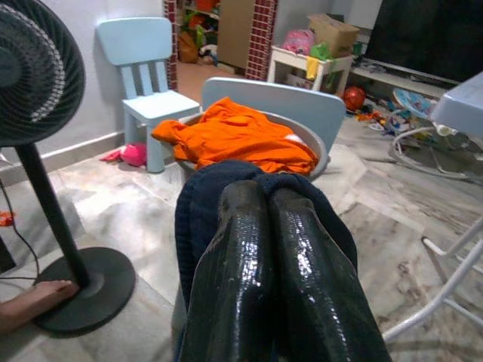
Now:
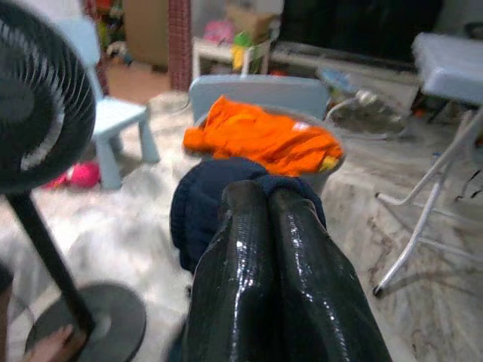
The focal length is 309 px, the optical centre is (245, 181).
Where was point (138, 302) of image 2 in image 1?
[132, 277]
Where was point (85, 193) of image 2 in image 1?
[132, 171]
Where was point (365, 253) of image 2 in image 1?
[381, 298]
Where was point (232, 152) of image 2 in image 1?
[189, 148]
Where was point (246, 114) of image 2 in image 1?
[242, 117]
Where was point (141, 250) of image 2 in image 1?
[155, 230]
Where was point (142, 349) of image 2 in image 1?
[118, 317]
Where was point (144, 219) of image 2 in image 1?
[169, 204]
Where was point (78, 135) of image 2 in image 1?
[63, 109]
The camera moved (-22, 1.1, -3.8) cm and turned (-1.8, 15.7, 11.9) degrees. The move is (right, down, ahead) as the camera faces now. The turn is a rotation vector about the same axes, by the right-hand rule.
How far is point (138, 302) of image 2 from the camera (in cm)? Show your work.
Same point in image 1: (132, 277)
Lens distortion: small
Corrected for the turn = (132, 277) rotated by (1.8, -15.7, -11.9) degrees = (51, 313)
Shift in x = 51 - 138 = -87 px
Pixels from centre = 51 - 245 = -194 px
Depth = (focal length * move right - pixels from centre * move ahead) / shift = (309 * (-22) - (-194) * (-3.8)) / (-87) = (-6798 - 737.2) / (-87) = -7535.2 / (-87) = 86.6 cm
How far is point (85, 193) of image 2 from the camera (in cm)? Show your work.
Same point in image 1: (132, 171)
Lens distortion: small
Corrected for the turn = (132, 171) rotated by (1.8, -15.7, -11.9) degrees = (22, 196)
Shift in x = 22 - 85 = -63 px
Pixels from centre = 22 - 245 = -223 px
Depth = (focal length * move right - pixels from centre * move ahead) / shift = (309 * (-22) - (-223) * (-3.8)) / (-63) = (-6798 - 847.4) / (-63) = -7645.4 / (-63) = 121.4 cm
